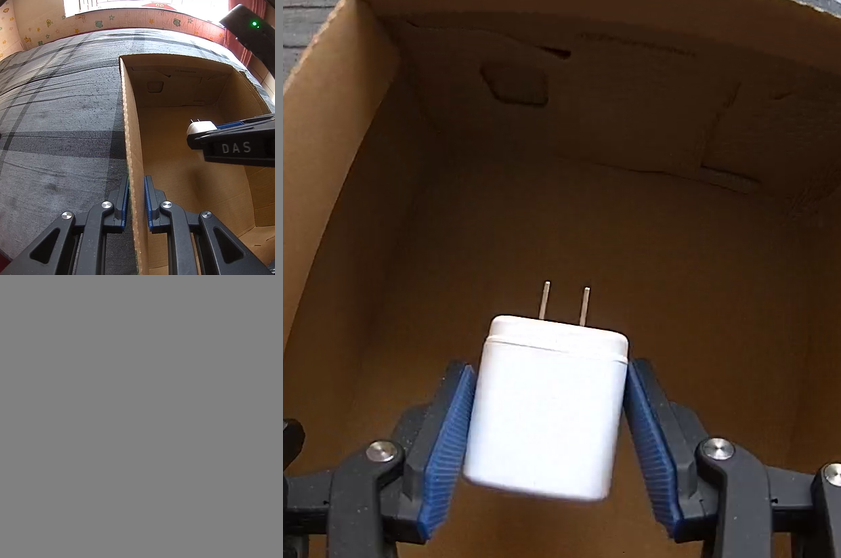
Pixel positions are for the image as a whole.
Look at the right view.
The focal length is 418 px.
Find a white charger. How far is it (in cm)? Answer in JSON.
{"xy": [548, 414], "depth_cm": 10.3}
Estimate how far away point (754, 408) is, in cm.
16.7
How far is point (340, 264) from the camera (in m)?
0.159
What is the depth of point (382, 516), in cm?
6.2
